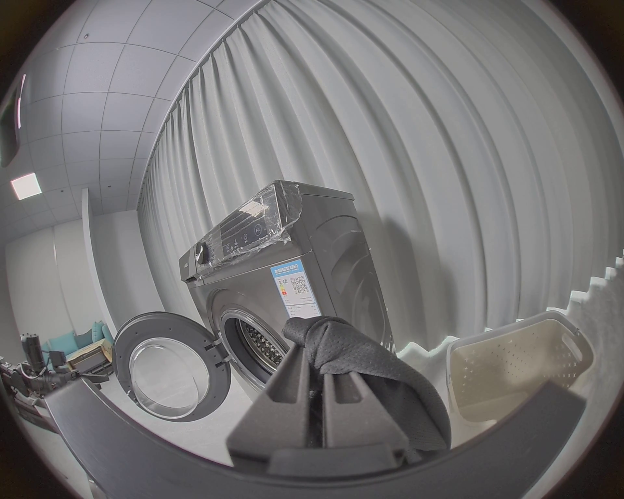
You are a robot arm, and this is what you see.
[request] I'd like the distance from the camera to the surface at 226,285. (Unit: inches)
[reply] I'd say 15 inches.
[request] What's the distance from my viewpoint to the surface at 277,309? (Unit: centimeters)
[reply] The depth is 31 centimeters.
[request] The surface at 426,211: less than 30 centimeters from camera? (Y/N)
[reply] N.
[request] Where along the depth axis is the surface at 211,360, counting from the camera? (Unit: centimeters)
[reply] I'd say 48 centimeters.
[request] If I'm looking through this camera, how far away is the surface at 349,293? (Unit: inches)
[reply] That's 14 inches.
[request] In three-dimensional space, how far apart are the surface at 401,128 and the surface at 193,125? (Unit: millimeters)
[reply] About 1709 millimeters apart.
